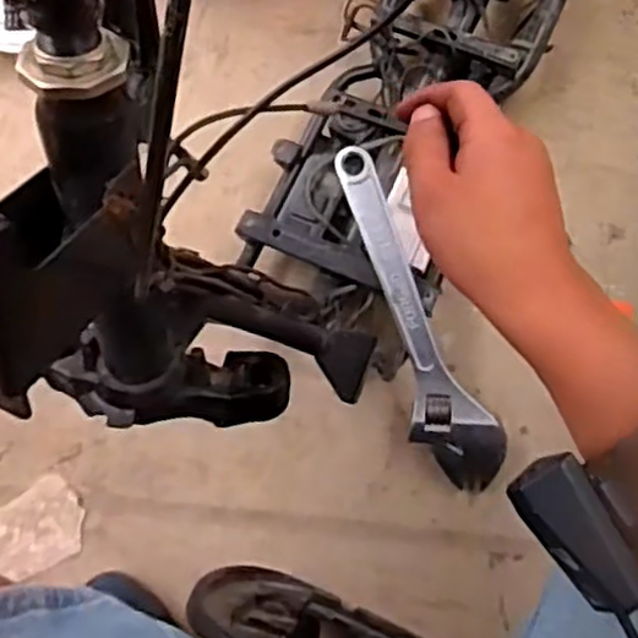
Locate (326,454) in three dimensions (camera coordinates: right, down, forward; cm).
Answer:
(1.2, 13.8, 90.1)

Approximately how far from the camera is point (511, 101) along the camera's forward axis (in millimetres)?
1017

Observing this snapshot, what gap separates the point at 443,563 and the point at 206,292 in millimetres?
483

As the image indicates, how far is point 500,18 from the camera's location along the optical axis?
40.42 inches

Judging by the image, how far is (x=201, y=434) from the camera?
0.937 metres

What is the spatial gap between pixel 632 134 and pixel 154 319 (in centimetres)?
74.0

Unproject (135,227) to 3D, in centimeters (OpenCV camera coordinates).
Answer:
(-9.0, -4.8, 41.0)

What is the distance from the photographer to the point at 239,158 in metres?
1.007

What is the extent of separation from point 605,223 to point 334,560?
49.3 centimetres

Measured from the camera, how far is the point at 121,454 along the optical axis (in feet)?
3.116

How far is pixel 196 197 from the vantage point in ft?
3.282

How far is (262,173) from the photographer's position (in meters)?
1.013

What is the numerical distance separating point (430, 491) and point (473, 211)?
570mm

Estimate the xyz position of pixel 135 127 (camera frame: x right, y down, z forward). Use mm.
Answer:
(-87, -93, 386)

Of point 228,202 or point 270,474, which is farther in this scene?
point 228,202

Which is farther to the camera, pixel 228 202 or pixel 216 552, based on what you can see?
pixel 228 202

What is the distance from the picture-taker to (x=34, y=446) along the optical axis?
3.147 feet

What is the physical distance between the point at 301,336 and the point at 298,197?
0.355 metres

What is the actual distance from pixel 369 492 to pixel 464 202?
1.860ft

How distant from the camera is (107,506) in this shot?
0.936 m
